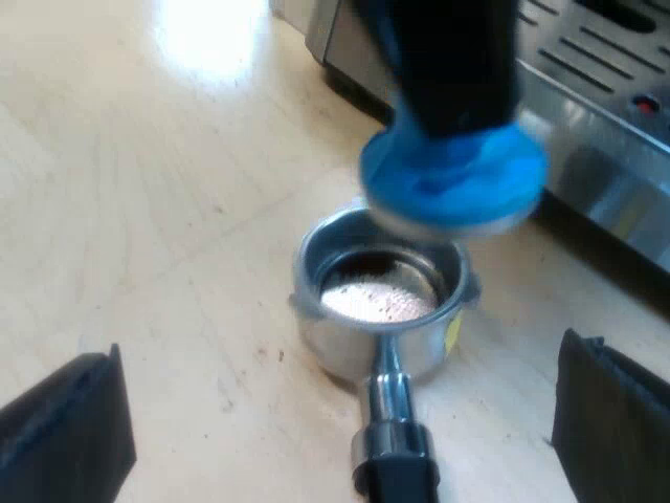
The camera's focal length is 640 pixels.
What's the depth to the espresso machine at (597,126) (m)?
0.24 metres.
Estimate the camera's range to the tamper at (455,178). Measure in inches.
6 inches.
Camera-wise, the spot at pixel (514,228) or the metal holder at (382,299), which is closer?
The metal holder at (382,299).
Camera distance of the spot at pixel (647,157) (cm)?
24 centimetres.
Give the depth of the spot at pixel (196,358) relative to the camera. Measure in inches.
9 inches.
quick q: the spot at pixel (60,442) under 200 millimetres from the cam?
Yes.
